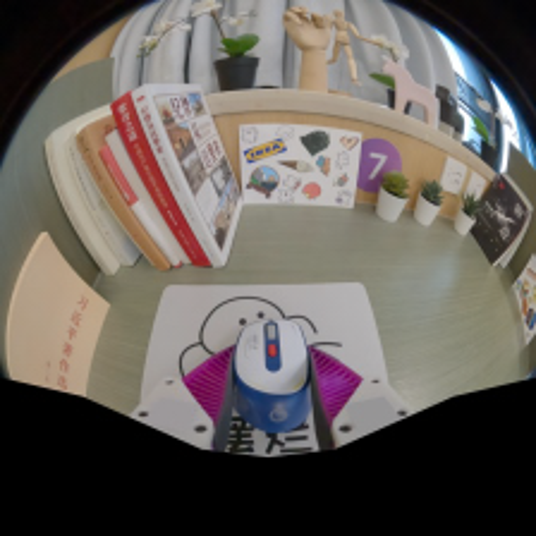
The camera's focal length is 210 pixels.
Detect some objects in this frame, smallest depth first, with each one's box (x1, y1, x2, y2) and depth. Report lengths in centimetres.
red book: [110, 91, 211, 266]; 13.6 cm
white mouse pad: [141, 282, 388, 400]; 22.1 cm
purple round sign: [357, 139, 402, 194]; 30.7 cm
small potted succulent: [414, 179, 443, 225]; 31.7 cm
small potted succulent: [376, 170, 409, 223]; 32.3 cm
white sticker sheet: [239, 124, 361, 208]; 32.7 cm

